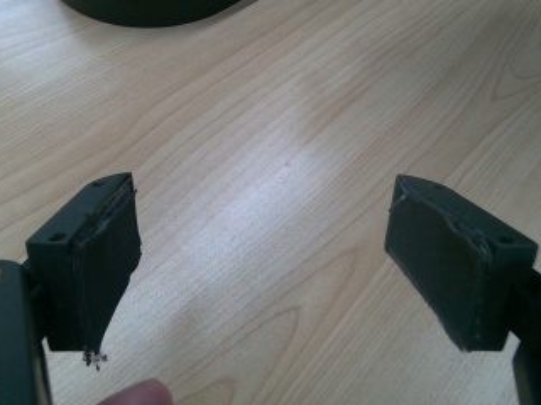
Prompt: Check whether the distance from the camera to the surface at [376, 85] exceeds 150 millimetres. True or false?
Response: true

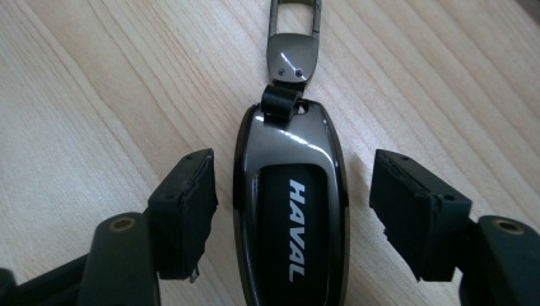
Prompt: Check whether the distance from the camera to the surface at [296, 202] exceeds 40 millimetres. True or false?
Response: true

